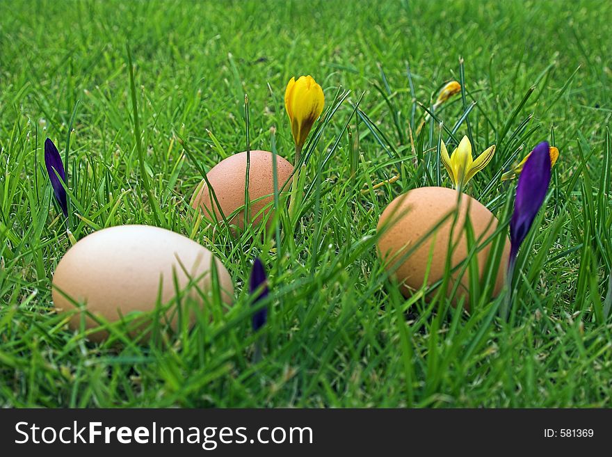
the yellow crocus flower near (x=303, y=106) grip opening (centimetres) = 1.4
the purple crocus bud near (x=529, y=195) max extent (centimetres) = 4.2
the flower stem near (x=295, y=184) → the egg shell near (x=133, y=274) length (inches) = 3.6
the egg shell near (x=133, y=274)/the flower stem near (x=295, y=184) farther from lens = flower stem
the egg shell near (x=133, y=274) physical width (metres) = 0.036
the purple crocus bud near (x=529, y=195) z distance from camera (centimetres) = 32.7
